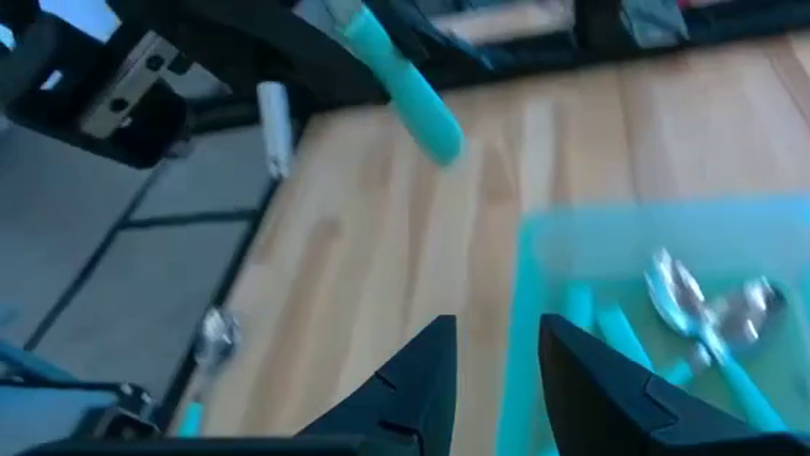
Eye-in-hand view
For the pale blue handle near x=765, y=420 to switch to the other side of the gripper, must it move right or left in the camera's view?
left

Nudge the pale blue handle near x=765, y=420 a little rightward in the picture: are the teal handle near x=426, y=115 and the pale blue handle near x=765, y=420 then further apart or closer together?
further apart

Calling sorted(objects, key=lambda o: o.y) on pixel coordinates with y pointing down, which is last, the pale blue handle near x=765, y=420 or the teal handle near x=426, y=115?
the pale blue handle

